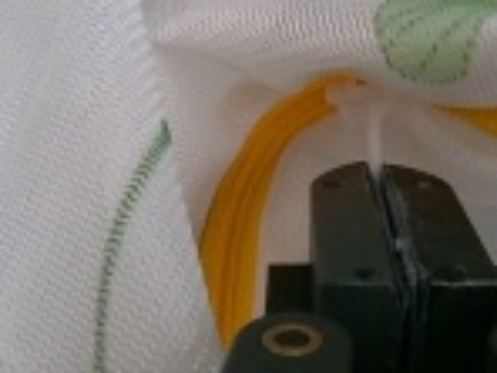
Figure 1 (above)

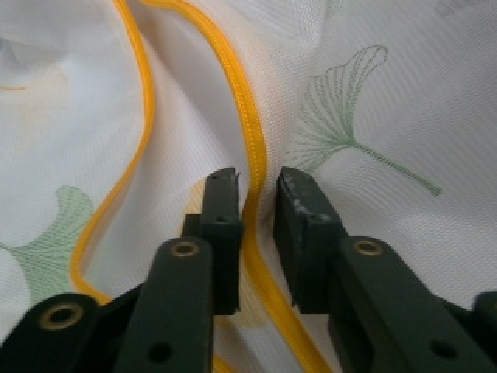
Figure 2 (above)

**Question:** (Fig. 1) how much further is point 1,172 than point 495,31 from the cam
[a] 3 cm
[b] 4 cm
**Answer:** [a]

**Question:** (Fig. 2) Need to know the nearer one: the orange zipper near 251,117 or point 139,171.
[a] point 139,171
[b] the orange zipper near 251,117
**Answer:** [b]

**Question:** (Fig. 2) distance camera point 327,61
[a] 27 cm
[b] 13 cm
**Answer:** [b]

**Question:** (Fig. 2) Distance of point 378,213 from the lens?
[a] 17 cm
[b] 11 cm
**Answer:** [b]

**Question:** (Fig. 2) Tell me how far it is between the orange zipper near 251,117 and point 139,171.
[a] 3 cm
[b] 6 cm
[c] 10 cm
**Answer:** [b]

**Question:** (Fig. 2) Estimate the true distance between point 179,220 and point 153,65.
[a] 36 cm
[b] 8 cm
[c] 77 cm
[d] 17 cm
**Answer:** [b]

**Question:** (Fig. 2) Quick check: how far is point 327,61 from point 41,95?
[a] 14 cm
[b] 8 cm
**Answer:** [a]

